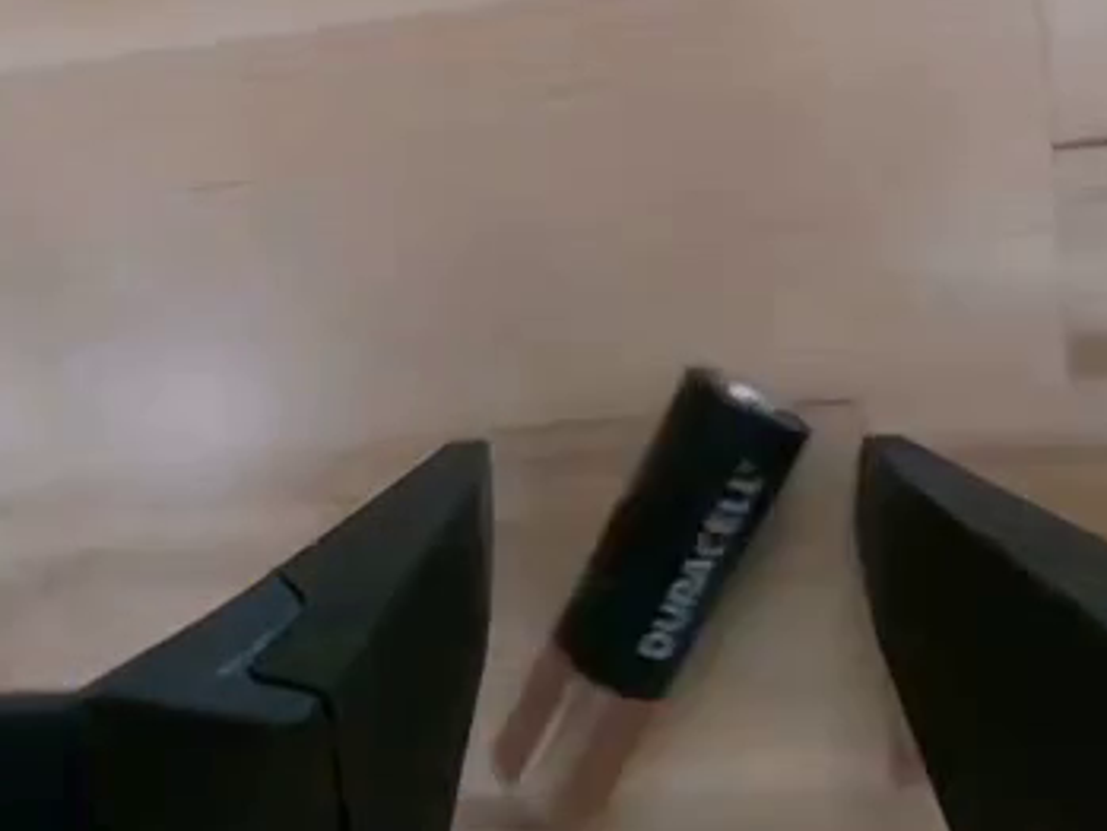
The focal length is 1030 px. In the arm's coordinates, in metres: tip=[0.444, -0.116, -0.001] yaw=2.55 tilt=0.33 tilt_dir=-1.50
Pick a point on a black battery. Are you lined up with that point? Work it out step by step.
Black battery: at (689, 550)
Spot straight below the gripper: (690, 481)
Offset right in the image ≈ 0.001 m
Offset up in the image ≈ -0.008 m
Image right, in the arm's axes = (cos(yaw), sin(yaw)) = (cos(2.55), sin(2.55)) = (-0.830, 0.558)
Image up, in the arm's axes = (-sin(yaw), cos(yaw)) = (-0.558, -0.830)
Move = offset right × image right + offset up × image up = 0.001 × (-0.830, 0.558) + (-0.008) × (-0.558, -0.830) = (0.004, 0.007) m
New position = tip + move = (0.444, -0.116) + (0.004, 0.007) = (0.448, -0.109) m
Distance to move = √(0.004² + 0.007²) = 0.008 m
Lined up (within 0.02 m)? 0.008 < 0.02, so yes
